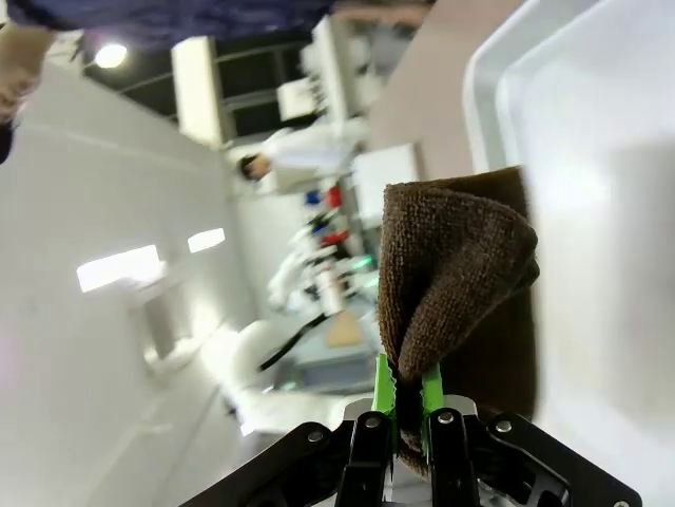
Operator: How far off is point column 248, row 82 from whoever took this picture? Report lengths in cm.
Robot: I'd say 544.0 cm.
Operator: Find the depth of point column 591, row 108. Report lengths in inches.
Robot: I'd estimate 7.0 in.
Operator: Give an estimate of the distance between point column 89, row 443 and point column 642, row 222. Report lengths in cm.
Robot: Roughly 236.1 cm.
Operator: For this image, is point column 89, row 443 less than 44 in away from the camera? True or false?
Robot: False
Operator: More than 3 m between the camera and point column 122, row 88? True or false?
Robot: True
